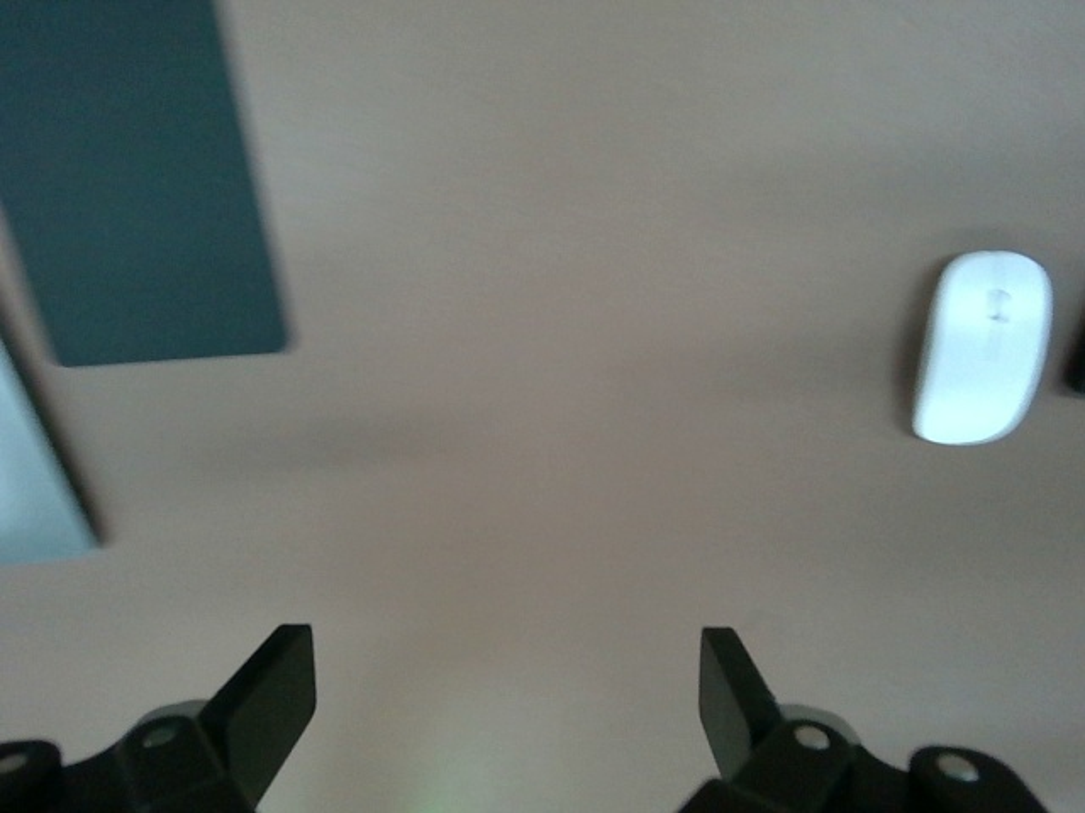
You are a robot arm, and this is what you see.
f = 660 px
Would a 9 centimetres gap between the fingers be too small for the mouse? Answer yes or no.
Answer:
no
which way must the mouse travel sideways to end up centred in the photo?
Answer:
left
